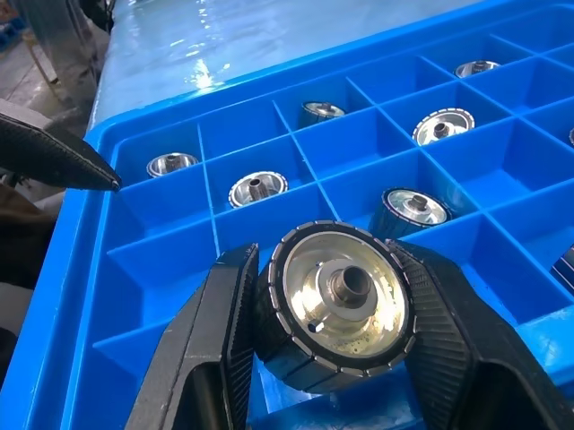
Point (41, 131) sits 112 mm from the camera.
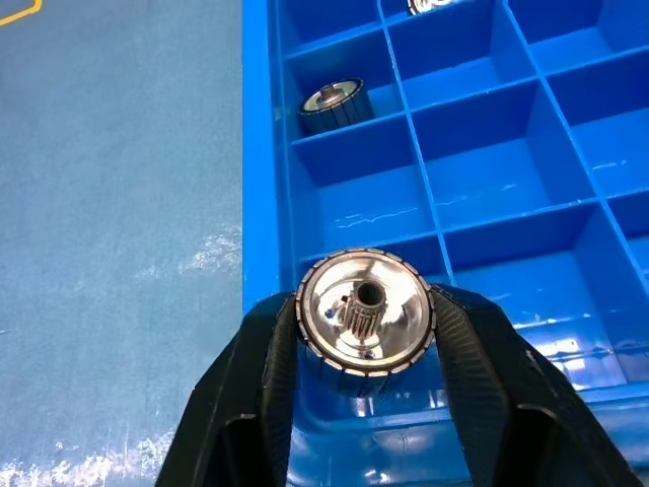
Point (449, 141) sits 177 mm from the camera.
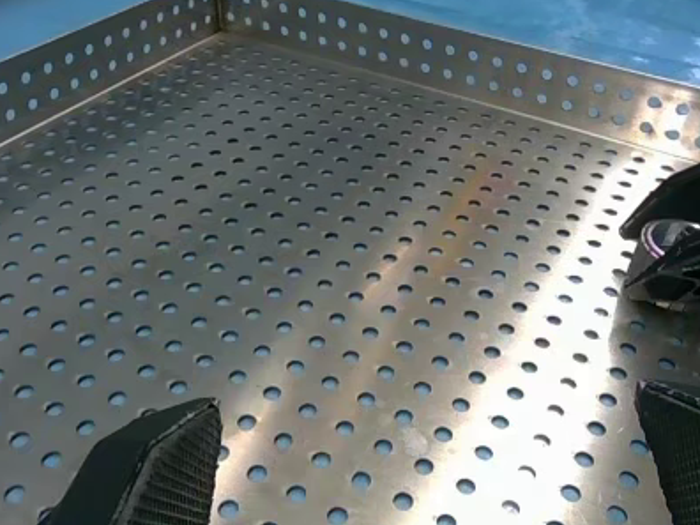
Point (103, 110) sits 375 mm from the camera.
